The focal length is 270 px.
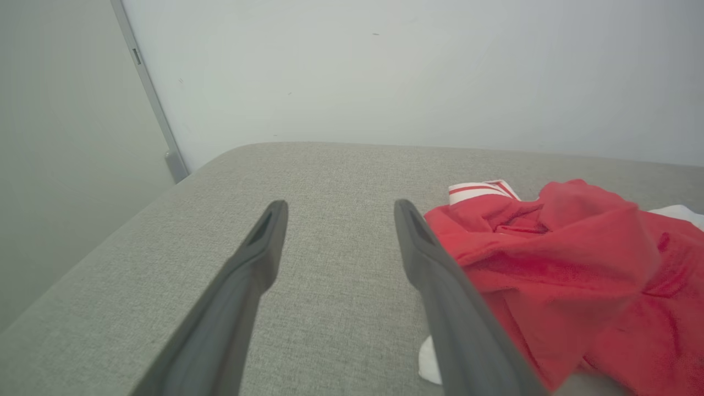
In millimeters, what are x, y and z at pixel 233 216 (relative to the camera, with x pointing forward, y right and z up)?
(306, -134, -31)

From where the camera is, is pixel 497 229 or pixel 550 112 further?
pixel 550 112

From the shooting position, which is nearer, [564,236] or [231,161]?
[564,236]

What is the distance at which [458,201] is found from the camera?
23.5 centimetres

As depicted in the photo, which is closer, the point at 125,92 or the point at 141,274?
the point at 141,274

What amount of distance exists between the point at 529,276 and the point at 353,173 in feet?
0.871

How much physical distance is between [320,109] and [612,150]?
0.662 meters

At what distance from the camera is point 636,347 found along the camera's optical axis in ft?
0.455

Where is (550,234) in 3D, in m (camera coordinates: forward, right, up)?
(0.123, 0.094, -0.021)

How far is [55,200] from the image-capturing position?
51.8 centimetres

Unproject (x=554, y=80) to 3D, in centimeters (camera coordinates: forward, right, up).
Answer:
(51.5, 40.3, 21.8)

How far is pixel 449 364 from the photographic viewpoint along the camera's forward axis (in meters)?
0.059

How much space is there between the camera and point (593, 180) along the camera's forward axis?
326 millimetres

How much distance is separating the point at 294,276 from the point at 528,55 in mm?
583

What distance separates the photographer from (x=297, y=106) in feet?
2.176

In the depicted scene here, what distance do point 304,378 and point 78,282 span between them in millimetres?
256

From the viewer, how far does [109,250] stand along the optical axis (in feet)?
0.948

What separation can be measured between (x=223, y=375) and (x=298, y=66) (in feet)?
2.123

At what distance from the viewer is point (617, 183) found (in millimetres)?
319

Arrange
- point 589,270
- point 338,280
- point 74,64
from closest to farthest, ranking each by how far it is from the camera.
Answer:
point 589,270 → point 338,280 → point 74,64

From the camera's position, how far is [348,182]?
0.349 meters

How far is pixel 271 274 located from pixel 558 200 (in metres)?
0.195

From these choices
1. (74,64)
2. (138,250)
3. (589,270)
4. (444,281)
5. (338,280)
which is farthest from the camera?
(74,64)
